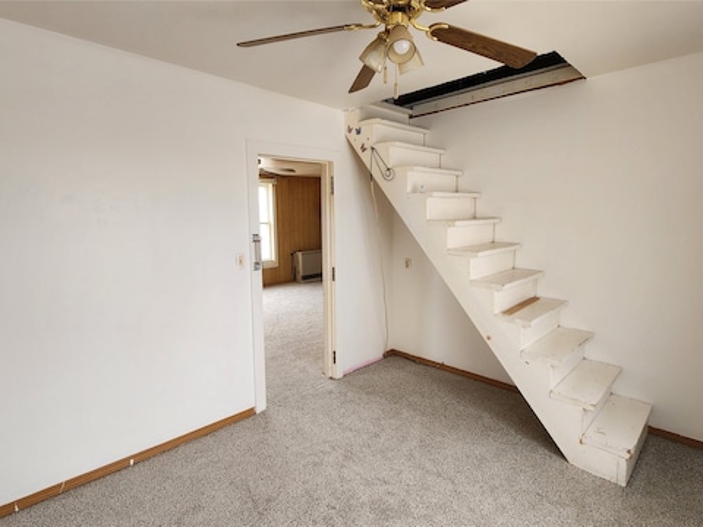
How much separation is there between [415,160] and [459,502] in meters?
2.39

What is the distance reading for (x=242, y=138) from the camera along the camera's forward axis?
2.59 m

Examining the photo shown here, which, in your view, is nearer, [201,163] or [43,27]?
[43,27]

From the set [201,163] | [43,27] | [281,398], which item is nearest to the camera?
[43,27]

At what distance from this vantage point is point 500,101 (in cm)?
305

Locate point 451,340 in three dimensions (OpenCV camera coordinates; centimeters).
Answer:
(92, 70, 357)

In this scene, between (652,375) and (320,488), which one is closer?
(320,488)

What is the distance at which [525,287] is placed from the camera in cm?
285

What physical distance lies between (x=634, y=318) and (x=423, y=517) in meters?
1.87

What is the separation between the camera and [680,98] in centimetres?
229

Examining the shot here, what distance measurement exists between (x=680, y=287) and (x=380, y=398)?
2.10 m

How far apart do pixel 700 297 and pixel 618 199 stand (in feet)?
2.41

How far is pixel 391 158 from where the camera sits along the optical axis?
2.96 m

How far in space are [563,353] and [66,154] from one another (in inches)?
117

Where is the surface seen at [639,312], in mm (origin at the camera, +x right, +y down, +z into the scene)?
(1864, 318, 2545)

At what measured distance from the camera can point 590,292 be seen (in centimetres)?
274

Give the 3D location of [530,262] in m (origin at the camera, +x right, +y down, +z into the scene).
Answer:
(1.39, -0.01, 3.03)

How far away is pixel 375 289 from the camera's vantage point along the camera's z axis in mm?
3772

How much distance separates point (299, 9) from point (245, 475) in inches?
92.6

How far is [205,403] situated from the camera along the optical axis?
101 inches

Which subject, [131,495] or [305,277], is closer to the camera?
[131,495]

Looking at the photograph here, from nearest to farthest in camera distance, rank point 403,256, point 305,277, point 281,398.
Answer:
point 281,398 → point 403,256 → point 305,277

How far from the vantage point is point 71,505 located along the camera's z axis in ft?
6.36
